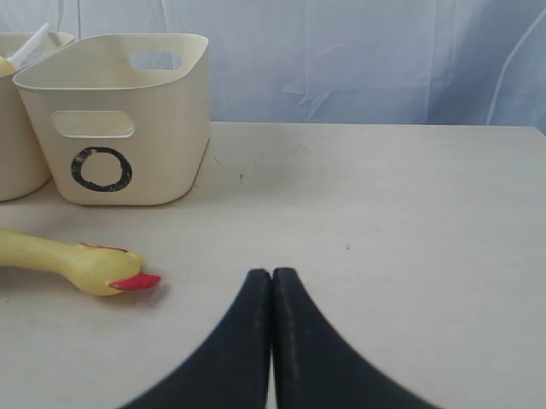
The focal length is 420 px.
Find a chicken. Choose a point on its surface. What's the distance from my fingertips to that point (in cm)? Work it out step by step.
Where the fingertips would meet: at (269, 297), depth ≈ 12.0 cm
Chicken: at (101, 270), depth ≈ 35.0 cm
Forward = object depth − fingertip depth = 35.0 − 12.0 = 23.0 cm
Right of the fingertips ≈ -14.0 cm
Down from the fingertips ≈ 3.8 cm
Distance = √(forward² + right² + down²) = √(23.0² + (-14.0)² + 3.8²) = 27.2 cm
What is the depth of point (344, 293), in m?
0.371
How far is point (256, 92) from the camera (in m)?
0.789
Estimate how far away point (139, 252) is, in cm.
42.1
